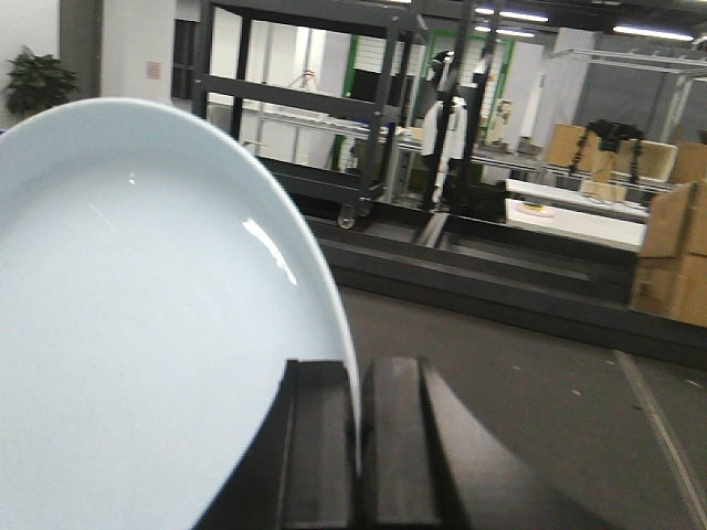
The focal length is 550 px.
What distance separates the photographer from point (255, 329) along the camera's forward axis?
15.4 centimetres

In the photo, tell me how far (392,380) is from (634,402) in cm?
87.0

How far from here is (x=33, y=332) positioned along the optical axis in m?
0.171

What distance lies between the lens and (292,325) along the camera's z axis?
0.150m

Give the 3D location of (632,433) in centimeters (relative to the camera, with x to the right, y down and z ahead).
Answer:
(38.0, 25.4, 74.8)

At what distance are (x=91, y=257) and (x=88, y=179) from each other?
25 mm

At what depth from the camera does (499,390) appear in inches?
32.05

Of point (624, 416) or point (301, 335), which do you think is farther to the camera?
point (624, 416)

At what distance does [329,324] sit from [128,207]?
8.0 cm

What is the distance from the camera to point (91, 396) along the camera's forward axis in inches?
6.41

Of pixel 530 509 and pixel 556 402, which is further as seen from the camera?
pixel 556 402

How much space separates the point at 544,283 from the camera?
118.1cm

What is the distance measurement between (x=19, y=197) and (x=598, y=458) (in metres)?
0.710

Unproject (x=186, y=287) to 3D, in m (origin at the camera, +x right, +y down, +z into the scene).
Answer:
(-0.049, 0.012, 0.162)

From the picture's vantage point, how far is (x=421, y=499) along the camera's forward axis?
0.250 feet

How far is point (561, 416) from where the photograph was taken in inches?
30.14

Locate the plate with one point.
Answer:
(145, 332)

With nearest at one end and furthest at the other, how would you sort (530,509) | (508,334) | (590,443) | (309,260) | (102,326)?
(530,509), (309,260), (102,326), (590,443), (508,334)
